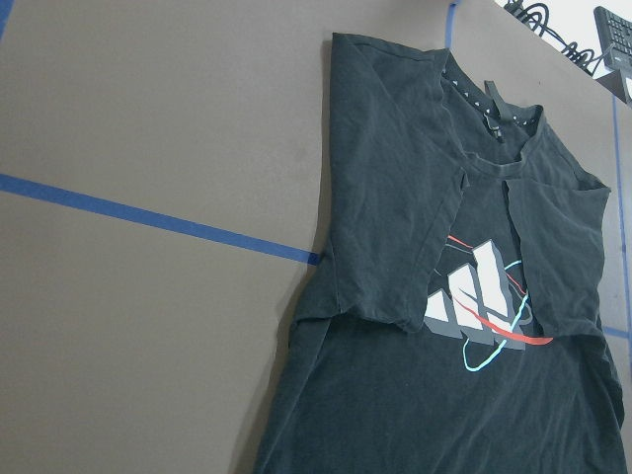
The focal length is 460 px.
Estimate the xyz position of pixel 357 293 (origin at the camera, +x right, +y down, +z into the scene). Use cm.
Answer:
(3.4, 4.5, 38.0)

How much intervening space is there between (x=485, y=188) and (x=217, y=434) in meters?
0.381

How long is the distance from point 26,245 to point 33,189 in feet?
0.114

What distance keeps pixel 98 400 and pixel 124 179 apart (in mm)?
141

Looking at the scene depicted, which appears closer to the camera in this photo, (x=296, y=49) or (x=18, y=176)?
(x=18, y=176)

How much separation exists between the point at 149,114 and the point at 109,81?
1.28 inches

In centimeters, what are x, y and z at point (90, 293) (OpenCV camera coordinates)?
(-14.1, 3.4, 28.5)

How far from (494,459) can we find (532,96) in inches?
18.18

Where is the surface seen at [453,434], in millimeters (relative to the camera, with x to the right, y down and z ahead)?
(129, 183, 430)

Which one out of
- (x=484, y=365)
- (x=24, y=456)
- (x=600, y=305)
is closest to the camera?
(x=24, y=456)

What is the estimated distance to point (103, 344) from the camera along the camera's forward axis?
0.284m

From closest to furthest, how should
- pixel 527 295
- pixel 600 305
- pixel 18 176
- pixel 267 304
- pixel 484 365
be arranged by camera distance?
pixel 18 176, pixel 267 304, pixel 484 365, pixel 527 295, pixel 600 305

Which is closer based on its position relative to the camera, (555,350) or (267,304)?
(267,304)

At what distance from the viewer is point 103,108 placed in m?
0.308

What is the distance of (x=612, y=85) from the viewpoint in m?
0.909

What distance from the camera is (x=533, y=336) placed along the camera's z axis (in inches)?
20.72

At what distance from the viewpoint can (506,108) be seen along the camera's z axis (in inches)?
22.05

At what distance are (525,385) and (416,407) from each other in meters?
0.169

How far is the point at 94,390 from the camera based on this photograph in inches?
10.92

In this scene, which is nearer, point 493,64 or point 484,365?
point 484,365

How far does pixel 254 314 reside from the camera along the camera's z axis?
34.4cm

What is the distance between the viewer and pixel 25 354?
26.1cm

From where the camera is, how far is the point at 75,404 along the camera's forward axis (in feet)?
0.888
